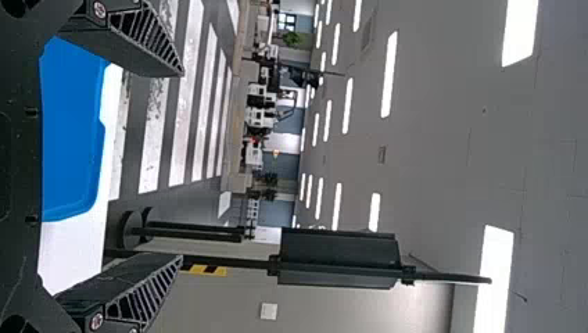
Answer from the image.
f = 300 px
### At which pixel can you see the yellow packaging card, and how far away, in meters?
not in frame

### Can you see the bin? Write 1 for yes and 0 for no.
1

